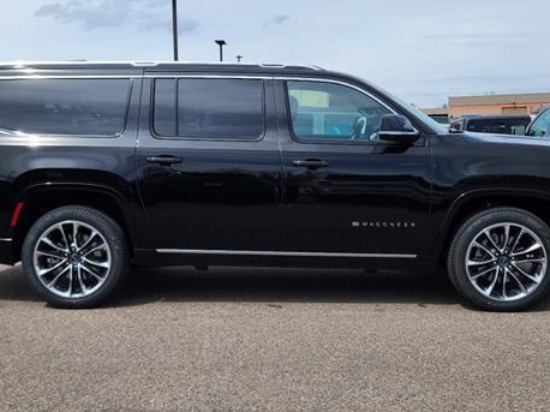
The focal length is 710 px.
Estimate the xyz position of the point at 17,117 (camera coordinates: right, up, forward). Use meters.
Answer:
(-2.09, 0.72, 5.72)

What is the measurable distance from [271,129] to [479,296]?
2.08 m

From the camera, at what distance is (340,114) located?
5.62 metres

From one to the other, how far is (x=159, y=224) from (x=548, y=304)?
324cm

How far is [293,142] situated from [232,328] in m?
1.52

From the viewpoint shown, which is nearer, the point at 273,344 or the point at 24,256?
the point at 273,344

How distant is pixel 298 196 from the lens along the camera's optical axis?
5509 mm

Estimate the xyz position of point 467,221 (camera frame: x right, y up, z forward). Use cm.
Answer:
(150, -12, 553)

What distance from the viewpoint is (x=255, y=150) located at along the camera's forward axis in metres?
5.54

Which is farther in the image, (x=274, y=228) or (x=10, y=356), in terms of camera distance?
(x=274, y=228)

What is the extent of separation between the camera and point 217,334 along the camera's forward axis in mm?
4974

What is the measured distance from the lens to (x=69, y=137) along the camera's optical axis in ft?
18.5

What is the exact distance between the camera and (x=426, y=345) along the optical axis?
473cm

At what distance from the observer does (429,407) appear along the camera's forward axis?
3697 mm

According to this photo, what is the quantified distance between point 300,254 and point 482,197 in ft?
4.89

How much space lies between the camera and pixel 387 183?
548cm

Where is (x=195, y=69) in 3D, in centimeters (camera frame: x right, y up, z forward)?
(-65, 112, 573)

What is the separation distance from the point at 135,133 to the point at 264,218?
4.06ft

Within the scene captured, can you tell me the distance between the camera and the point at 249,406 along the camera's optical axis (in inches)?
146

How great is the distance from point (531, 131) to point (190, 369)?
9610 mm
